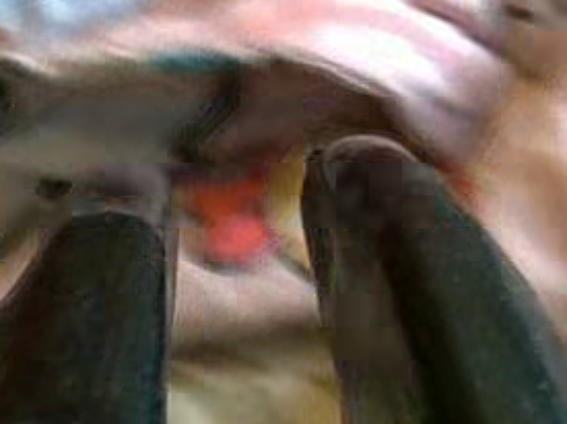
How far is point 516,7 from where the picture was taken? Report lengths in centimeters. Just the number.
30.8
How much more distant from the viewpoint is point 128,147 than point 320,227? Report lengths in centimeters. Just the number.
19.5
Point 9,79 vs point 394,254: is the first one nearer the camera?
No
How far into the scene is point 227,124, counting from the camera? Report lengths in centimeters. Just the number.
29.1
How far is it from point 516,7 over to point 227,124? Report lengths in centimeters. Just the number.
11.6
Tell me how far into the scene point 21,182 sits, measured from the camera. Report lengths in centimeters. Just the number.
29.6
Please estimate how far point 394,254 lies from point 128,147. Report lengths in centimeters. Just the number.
23.4
